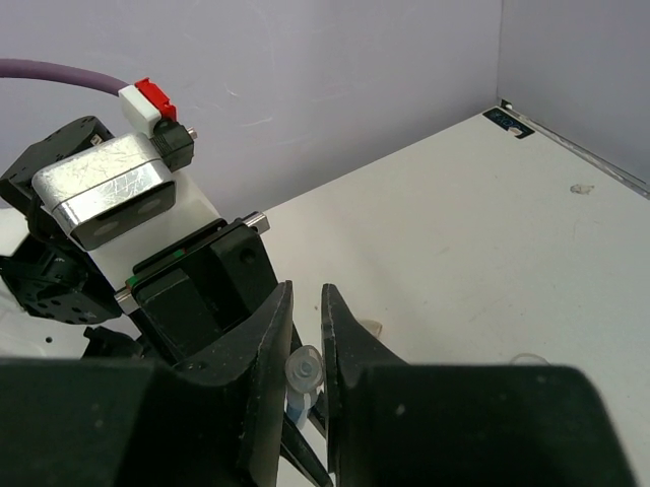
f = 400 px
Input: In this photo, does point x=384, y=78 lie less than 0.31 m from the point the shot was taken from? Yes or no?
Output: No
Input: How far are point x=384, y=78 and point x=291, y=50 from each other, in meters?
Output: 0.179 m
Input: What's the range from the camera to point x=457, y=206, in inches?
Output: 25.1 in
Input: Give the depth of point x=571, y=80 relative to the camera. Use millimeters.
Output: 638 mm
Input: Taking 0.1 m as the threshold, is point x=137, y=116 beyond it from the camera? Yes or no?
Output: Yes
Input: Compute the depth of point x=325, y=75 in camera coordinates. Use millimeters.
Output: 665 mm
